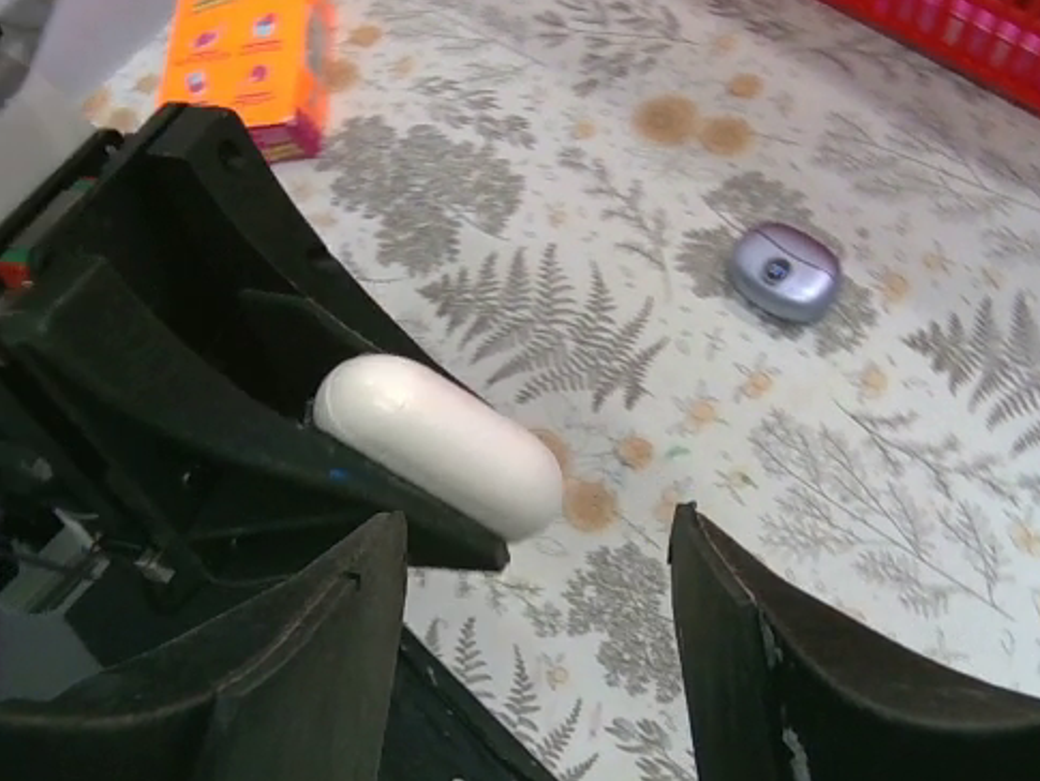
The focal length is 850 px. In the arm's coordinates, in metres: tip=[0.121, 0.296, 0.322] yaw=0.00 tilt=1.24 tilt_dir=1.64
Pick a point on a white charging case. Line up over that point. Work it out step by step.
White charging case: at (389, 406)
Going straight down, the gripper lands at: (660, 672)
Error right in the image ≈ -0.042 m
Error up in the image ≈ 0.039 m
Image right, in the arm's axes = (cos(yaw), sin(yaw)) = (cos(0.00), sin(0.00)) = (1.000, 0.000)
Image up, in the arm's axes = (-sin(yaw), cos(yaw)) = (0.000, 1.000)
Move = error right × image right + error up × image up = -0.042 × (1.000, 0.000) + 0.039 × (0.000, 1.000) = (-0.042, 0.039) m
Target = tip + move = (0.121, 0.296) + (-0.042, 0.039) = (0.079, 0.335) m
Length of the move = √((-0.042)² + 0.039²) = 0.057 m
Lined up already (within 0.02 m)? 0.057 ≥ 0.02, so no
